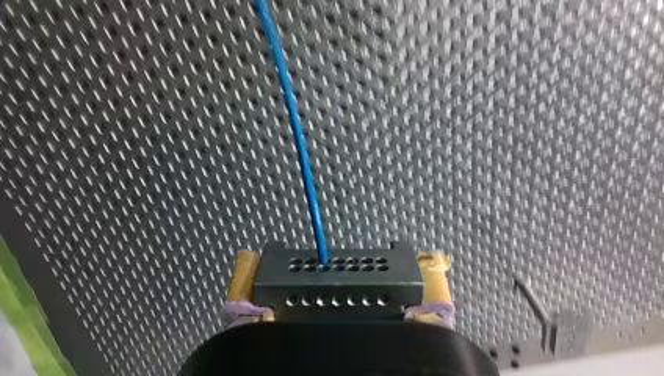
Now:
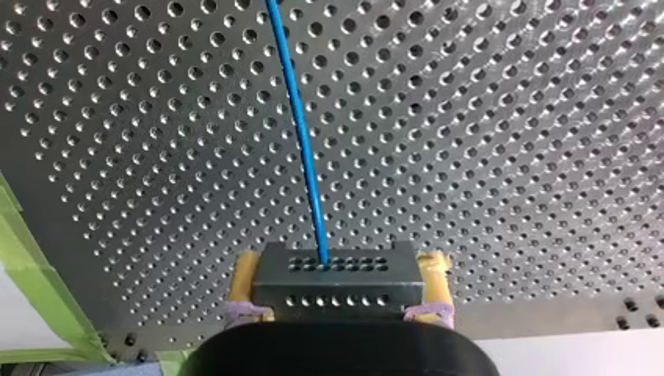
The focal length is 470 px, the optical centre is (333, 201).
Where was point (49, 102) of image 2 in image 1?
[72, 253]
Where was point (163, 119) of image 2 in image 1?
[145, 257]
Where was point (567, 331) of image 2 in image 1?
out of view
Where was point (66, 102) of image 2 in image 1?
[83, 252]
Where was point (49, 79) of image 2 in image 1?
[73, 240]
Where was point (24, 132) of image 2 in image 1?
[54, 272]
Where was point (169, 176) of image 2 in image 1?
[150, 292]
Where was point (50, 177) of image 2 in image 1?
[70, 300]
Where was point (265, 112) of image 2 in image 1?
[210, 247]
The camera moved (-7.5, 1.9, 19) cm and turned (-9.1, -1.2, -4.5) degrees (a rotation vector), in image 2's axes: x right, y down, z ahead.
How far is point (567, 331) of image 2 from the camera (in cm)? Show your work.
Same point in image 1: out of view, so can't triangulate
Depth ≈ 49.4 cm
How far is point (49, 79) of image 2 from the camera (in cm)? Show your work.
Same point in image 1: (73, 240)
Lens distortion: small
Corrected for the turn = (73, 240) rotated by (9.1, 1.2, 4.5) degrees = (86, 145)
Shift in y = 145 − 79 = 66 px
Pixels from centre = 145 − 201 = -56 px
Depth = (focal length × move down − pixels from centre × move ahead) / shift = (470 × 1.9 − (-56) × 19) / 66 = (893 − (-1064)) / 66 = 1957 / 66 = 29.7 cm
